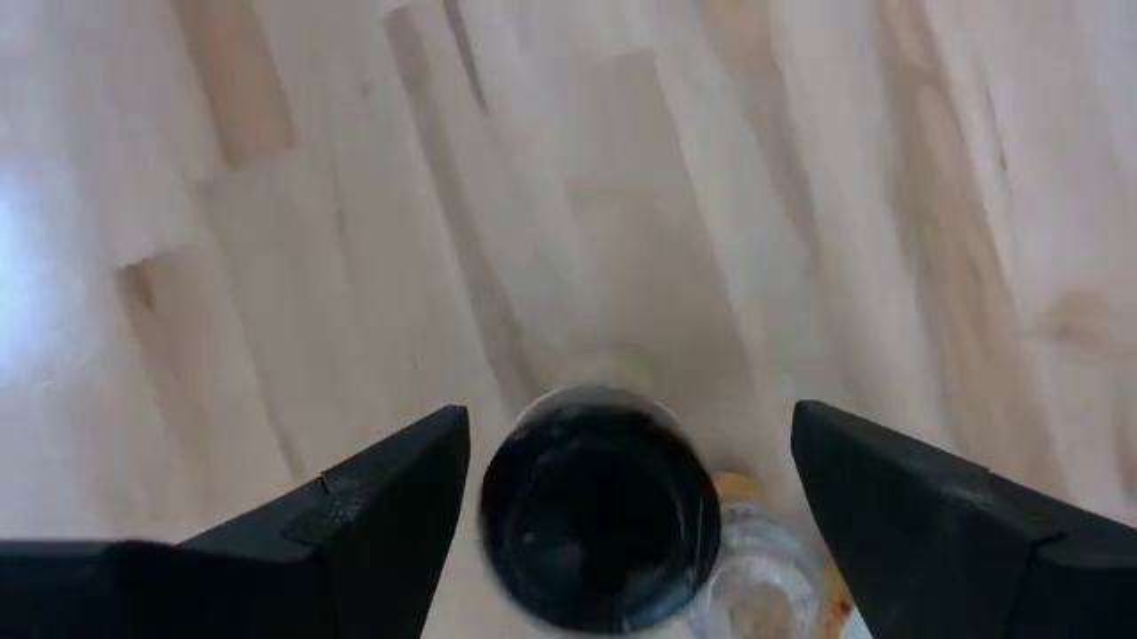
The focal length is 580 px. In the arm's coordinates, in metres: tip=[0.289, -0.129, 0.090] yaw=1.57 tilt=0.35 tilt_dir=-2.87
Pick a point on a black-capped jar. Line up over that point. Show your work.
Black-capped jar: pixel (601, 512)
Going straight down, the gripper lands at: (626, 424)
Gap right in the image ≈ -0.004 m
Gap up in the image ≈ -0.013 m
Image right, in the arm's axes = (cos(yaw), sin(yaw)) = (cos(1.57), sin(1.57)) = (0.001, 1.000)
Image up, in the arm's axes = (-sin(yaw), cos(yaw)) = (-1.000, 0.001)
Move = gap right × image right + gap up × image up = -0.004 × (0.001, 1.000) + (-0.013) × (-1.000, 0.001) = (0.013, -0.004) m
Goal = tip + move = (0.289, -0.129) + (0.013, -0.004) = (0.302, -0.133) m
Distance to move = √(0.013² + (-0.004)²) = 0.014 m
Lined up already (within 0.02 m)? 0.014 < 0.02, so yes
